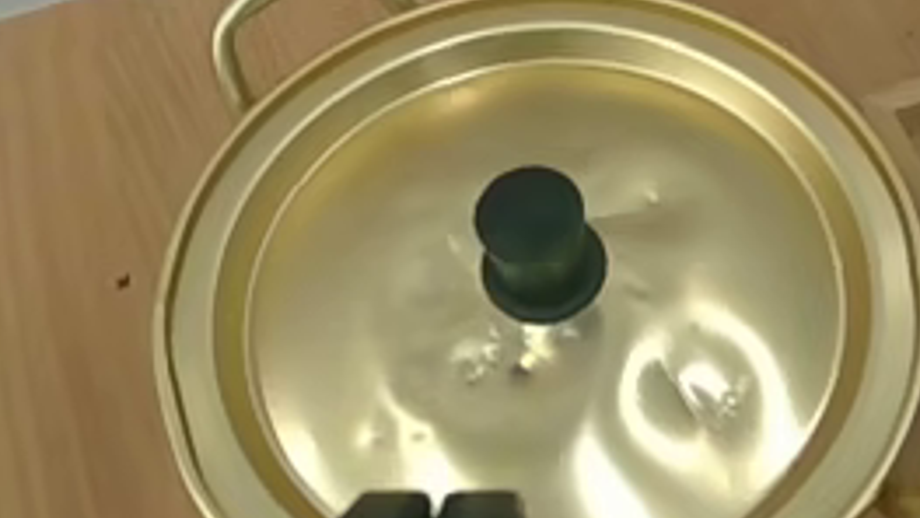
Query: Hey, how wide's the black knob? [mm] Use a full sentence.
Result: The width of the black knob is 23 millimetres.
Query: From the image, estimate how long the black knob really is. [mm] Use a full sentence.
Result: At its longest, the black knob measures roughly 34 millimetres.
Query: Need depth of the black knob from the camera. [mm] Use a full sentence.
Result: Along the camera's viewing axis, the black knob is 274 millimetres out.
